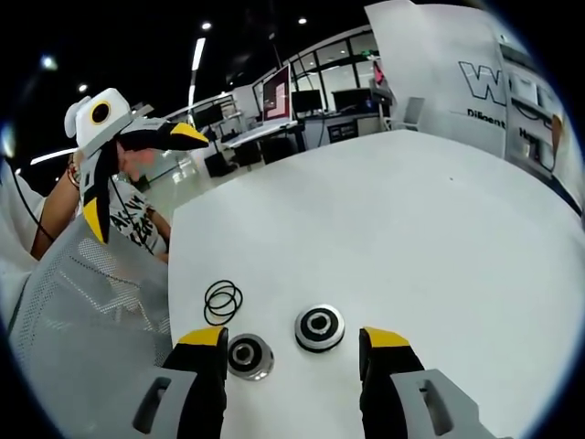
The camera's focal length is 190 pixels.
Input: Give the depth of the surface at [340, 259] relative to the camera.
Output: 223 mm
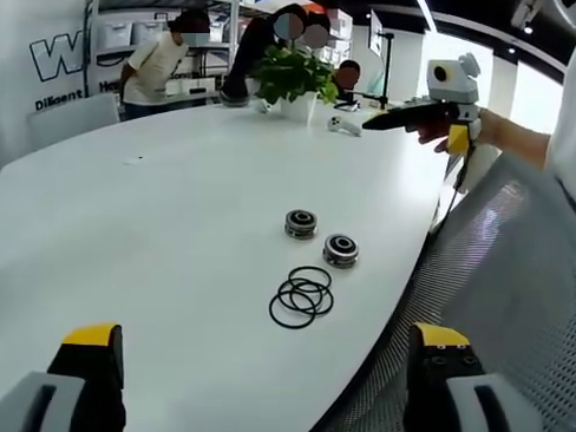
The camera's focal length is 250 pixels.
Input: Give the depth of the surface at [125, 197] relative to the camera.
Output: 357 mm
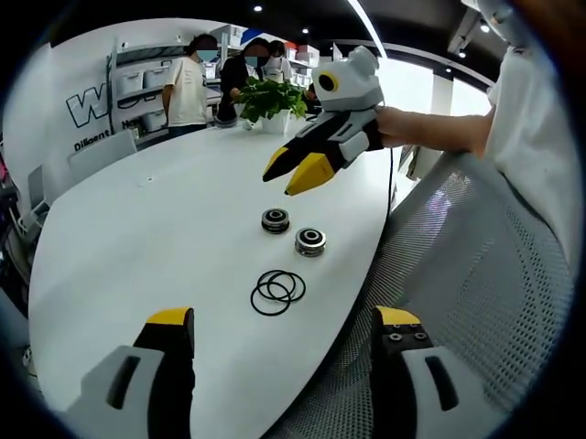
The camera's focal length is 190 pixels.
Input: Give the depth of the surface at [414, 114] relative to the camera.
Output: 201 mm
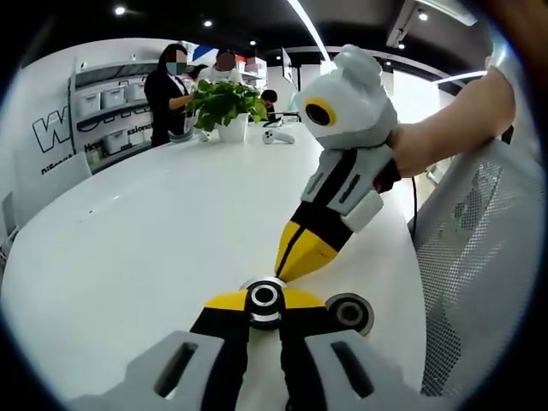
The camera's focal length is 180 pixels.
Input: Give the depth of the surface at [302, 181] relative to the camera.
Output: 349 mm
